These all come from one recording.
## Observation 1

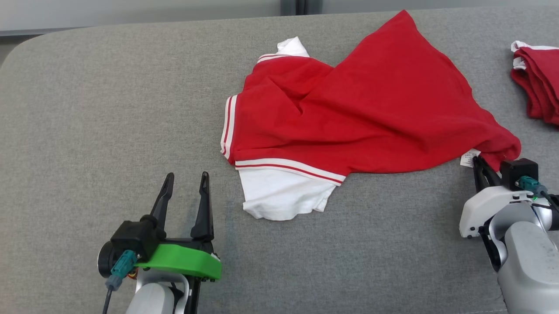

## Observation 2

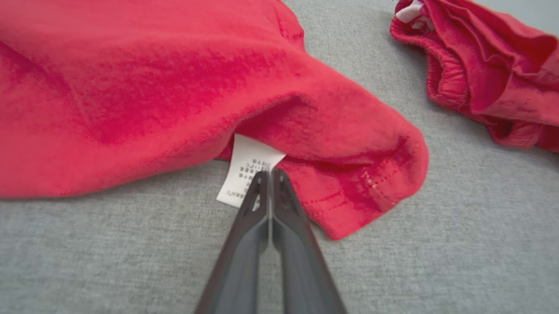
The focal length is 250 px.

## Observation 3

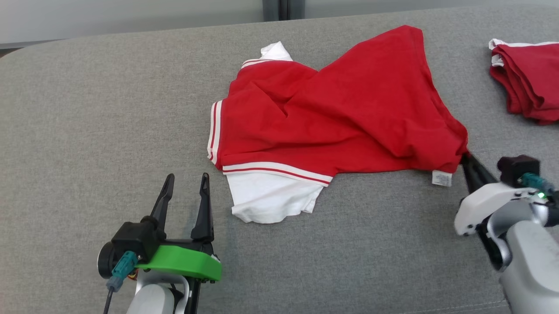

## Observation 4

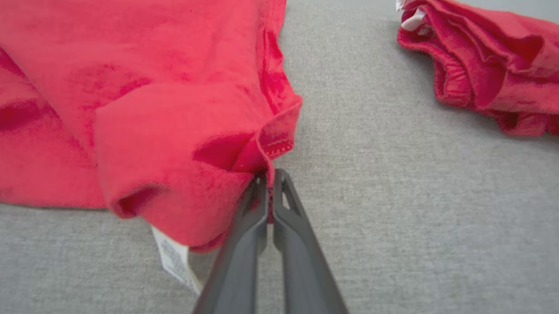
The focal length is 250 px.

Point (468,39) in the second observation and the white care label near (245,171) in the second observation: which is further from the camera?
Point (468,39) in the second observation
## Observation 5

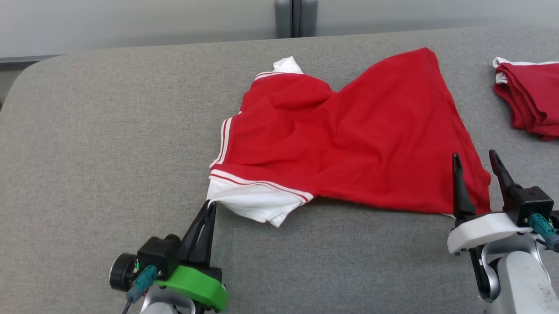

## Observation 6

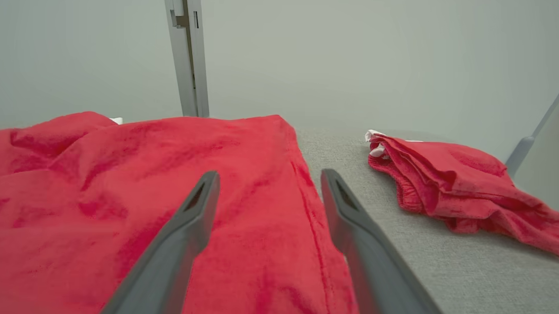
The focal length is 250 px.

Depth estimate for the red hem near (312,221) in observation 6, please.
Approximately 216 millimeters
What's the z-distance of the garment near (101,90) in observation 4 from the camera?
Approximately 130 millimeters
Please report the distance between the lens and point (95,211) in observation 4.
Approximately 121 millimeters
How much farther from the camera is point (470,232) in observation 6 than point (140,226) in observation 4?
119 millimeters
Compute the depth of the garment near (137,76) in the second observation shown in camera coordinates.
Approximately 92 millimeters
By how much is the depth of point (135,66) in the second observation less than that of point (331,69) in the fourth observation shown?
110 millimeters
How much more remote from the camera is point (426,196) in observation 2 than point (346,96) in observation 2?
Approximately 29 millimeters
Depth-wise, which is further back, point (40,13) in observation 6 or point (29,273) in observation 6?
Point (40,13) in observation 6
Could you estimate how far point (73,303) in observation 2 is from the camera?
Approximately 76 millimeters
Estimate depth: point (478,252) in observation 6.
Approximately 230 millimeters
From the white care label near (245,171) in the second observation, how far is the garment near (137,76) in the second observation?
Approximately 56 millimeters
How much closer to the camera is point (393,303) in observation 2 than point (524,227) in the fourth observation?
39 millimeters
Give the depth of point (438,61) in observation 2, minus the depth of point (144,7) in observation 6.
-374 millimeters
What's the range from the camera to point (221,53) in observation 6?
Approximately 606 millimeters
